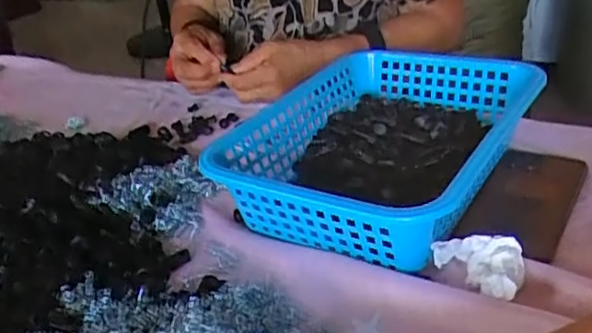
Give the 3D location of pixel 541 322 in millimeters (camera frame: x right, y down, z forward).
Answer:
(160, 101, 386)

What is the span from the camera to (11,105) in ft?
3.302

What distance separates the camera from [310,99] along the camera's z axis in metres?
0.620

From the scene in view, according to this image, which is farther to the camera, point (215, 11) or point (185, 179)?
point (215, 11)

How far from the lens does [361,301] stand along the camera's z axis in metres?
0.429

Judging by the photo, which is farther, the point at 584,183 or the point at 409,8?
the point at 409,8

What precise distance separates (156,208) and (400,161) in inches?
9.08

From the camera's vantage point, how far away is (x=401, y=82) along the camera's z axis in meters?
0.685

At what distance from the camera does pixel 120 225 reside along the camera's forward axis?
1.717ft

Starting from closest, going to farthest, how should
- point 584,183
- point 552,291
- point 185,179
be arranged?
point 552,291
point 584,183
point 185,179

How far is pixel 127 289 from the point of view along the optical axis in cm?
44.8

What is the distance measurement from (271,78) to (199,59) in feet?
0.328

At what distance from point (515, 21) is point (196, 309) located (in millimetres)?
1666

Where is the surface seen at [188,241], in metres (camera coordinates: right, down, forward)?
(-0.095, 0.066, 0.520)

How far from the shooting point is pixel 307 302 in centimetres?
44.2

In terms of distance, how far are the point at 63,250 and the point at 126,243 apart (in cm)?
5.6

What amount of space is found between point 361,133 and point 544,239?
19.3 cm

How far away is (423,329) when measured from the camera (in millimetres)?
404

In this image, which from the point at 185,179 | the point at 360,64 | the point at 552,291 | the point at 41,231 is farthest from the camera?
the point at 360,64

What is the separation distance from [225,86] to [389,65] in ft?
0.749

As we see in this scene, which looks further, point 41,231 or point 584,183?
point 584,183

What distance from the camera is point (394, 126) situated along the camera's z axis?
0.579 m

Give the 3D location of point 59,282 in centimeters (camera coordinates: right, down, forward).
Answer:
(-17.6, 8.6, 43.9)
